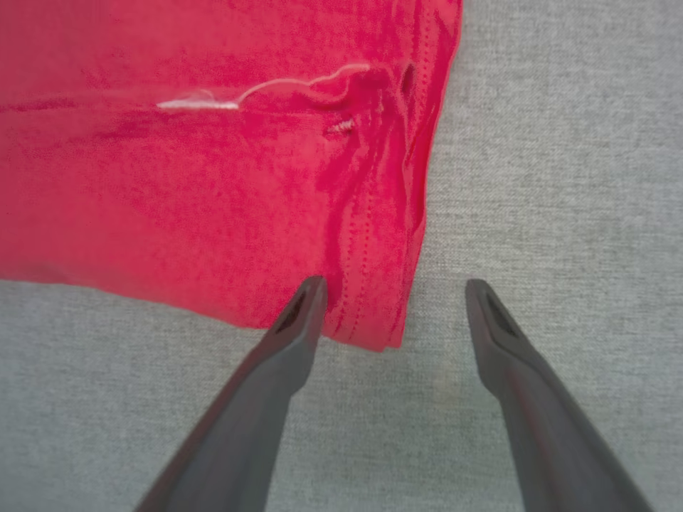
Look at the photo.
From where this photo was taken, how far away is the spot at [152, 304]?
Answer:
It's about 14.0cm away.
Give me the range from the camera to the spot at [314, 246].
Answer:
Roughly 12.1cm from the viewpoint.
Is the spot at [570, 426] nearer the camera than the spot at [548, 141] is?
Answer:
Yes
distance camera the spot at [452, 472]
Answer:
Depth: 12.3cm.
